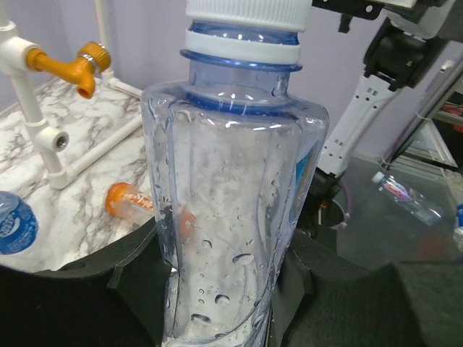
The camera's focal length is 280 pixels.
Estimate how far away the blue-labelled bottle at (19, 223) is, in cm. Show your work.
Real size ≈ 7.7 cm
Edges: (19, 196), (19, 251)
Size in the image = 251 − 196 = 55 px
Distance from the camera = focal length × real size ÷ size in the image = 280 × 7.7 ÷ 55 = 39.2 cm
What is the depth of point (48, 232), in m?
0.52
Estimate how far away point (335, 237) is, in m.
0.65
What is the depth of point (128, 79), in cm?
91.7
